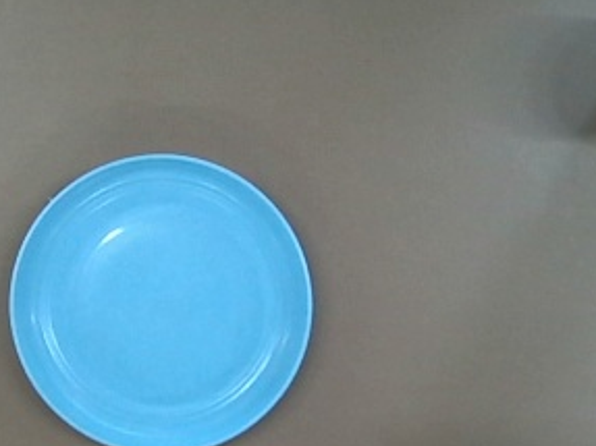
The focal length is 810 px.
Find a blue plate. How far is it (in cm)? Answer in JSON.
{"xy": [163, 293], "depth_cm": 55.1}
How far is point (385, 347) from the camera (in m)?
0.555
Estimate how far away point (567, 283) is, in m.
0.548
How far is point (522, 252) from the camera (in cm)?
54.7
